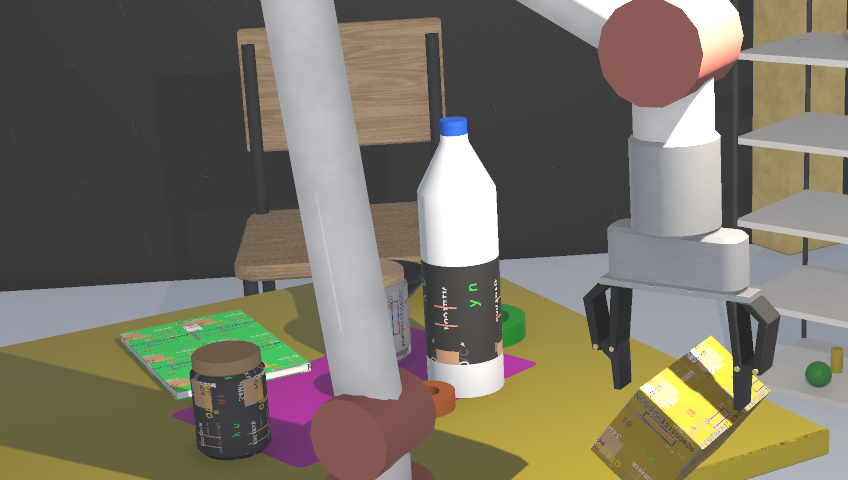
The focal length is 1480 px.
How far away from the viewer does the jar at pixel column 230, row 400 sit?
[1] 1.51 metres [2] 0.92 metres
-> [1] 1.51 metres
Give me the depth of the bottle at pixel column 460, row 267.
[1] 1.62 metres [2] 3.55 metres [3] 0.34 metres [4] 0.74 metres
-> [1] 1.62 metres
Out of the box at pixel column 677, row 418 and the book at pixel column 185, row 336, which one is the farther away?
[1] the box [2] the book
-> [2] the book
